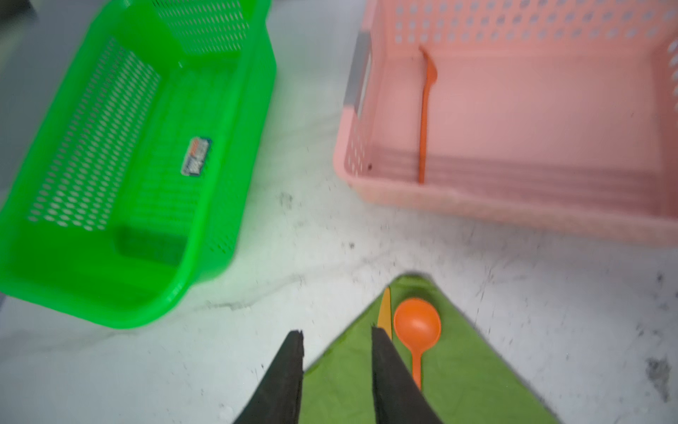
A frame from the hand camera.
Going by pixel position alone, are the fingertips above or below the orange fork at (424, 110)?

Below

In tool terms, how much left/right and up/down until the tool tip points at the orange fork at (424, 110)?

Right: 10.6 centimeters, then up: 5.6 centimeters

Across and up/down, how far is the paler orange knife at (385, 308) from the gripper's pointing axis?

Right: 5.1 centimeters, then down: 10.0 centimeters

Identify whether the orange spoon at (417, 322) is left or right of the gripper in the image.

Right

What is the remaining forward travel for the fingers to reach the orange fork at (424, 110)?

22.6 centimeters

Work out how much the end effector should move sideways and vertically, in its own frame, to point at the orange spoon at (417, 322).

Right: 7.5 centimeters, then down: 9.5 centimeters

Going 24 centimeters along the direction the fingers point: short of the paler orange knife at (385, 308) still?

No

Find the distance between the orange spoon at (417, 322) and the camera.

21.1 centimeters

